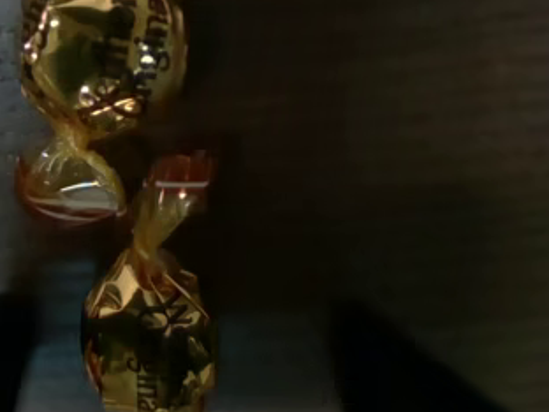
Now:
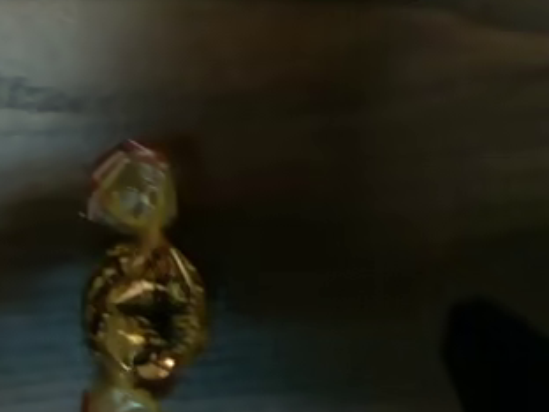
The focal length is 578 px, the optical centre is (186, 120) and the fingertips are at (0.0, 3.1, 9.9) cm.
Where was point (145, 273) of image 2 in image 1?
out of view
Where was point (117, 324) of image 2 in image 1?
[61, 41]
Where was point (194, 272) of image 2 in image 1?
out of view
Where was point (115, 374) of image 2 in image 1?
[58, 124]
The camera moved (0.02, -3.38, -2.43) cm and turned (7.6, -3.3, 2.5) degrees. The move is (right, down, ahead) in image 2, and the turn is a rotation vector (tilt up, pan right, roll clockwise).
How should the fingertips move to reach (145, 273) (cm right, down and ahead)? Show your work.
In image 1: out of view, so can't triangulate
Depth by eye ~ 9.9 cm
Right of the camera = (x - centre x) * depth / focal length = (145 - 186) * 9.9 / 578 = -0.7 cm
Down from the camera = (y - centre y) * depth / focal length = (273 - 120) * 9.9 / 578 = 2.6 cm
Offset = (right, down, depth) - fingertips = (-0.7, 2.6, 9.9) - (0.0, 3.1, 9.9) = (-0.7, -0.5, 0.0) cm
Between the fingers? yes
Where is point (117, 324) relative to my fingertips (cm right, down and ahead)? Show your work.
In image 1: (61, 41)
Lens distortion: small
With the camera's turn undone = (61, 41) rotated by (-7.6, 3.3, -2.5) degrees = (95, 123)
Parallax in y = 123 - 324 = -201 px
Pixels from centre = 123 - 120 = 3 px
Depth = (focal length * move down - pixels from centre * move ahead) / parallax = (578 * (-3.38) - 3 * (-2.43)) / (-201) = (-1953.64 - (-7.29)) / (-201) = -1946.35 / (-201) = 9.7 cm
Right of the camera = (x - centre x) * depth / focal length = (117 - 186) * 9.7 / 578 = -1.2 cm
Down from the camera = (y - centre y) * depth / focal length = (324 - 120) * 9.7 / 578 = 3.4 cm
Offset = (right, down, depth) - fingertips = (-1.2, 3.4, 9.7) - (0.0, 3.1, 9.9) = (-1.2, 0.3, -0.2) cm
Between the fingers? yes
